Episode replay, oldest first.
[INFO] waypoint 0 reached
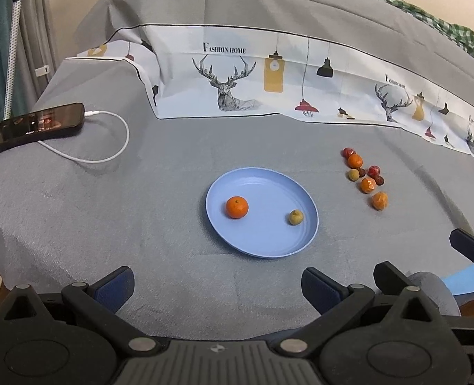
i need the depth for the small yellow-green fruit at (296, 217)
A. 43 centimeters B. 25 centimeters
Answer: A. 43 centimeters
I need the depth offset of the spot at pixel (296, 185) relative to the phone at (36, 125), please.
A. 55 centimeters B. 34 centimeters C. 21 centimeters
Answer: C. 21 centimeters
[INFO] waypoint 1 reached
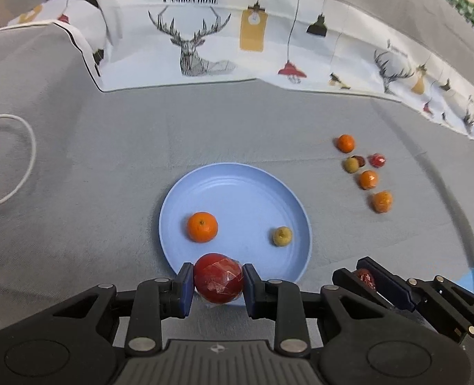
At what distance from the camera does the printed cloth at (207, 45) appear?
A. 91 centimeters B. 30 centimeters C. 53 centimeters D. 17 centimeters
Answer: C. 53 centimeters
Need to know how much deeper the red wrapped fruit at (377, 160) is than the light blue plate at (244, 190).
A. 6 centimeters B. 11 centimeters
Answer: B. 11 centimeters
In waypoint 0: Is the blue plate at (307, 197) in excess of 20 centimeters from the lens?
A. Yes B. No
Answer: A. Yes
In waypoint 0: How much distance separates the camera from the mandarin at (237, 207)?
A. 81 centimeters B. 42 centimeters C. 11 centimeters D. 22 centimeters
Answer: B. 42 centimeters
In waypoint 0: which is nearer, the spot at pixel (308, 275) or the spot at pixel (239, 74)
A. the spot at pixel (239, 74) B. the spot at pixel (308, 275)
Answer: B. the spot at pixel (308, 275)
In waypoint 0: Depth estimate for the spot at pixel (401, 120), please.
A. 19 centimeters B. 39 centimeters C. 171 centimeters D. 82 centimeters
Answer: D. 82 centimeters
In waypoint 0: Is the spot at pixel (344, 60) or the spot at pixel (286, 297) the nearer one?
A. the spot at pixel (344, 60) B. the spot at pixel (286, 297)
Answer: B. the spot at pixel (286, 297)
